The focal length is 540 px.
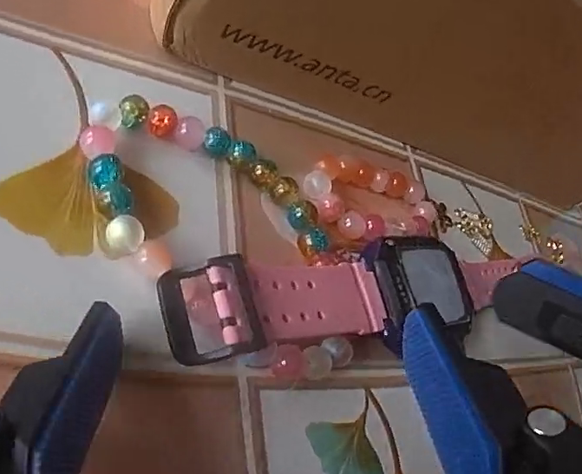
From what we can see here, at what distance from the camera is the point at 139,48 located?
0.577ft

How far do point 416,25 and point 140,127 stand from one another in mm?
104

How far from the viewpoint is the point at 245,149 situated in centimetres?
17.4

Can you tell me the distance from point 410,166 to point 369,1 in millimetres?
96

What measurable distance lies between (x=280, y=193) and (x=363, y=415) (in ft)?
0.258

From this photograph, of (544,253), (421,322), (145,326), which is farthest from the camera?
(544,253)

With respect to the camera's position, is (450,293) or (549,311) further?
(450,293)

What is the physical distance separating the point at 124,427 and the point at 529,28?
194 millimetres

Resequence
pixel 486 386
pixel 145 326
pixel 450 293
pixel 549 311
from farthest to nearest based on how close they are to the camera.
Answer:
pixel 450 293
pixel 549 311
pixel 145 326
pixel 486 386

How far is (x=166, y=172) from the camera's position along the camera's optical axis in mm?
161

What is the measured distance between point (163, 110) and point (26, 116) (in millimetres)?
43

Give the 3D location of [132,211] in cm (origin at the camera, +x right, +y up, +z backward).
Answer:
(-4.3, 0.7, -14.1)

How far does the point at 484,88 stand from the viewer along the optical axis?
216 millimetres

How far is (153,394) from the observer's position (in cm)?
12.8

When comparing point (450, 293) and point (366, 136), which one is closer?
point (450, 293)

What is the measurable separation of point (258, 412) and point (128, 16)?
14.5cm

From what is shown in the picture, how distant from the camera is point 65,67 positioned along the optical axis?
0.153 meters

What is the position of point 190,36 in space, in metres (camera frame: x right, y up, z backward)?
(-0.035, 0.069, -0.173)

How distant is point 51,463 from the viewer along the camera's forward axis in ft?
0.249

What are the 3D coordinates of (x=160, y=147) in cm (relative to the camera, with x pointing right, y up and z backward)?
(-4.1, 2.8, -16.4)

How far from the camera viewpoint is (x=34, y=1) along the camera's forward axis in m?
0.155

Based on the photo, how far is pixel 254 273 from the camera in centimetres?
14.3

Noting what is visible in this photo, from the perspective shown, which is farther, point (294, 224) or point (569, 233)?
point (569, 233)
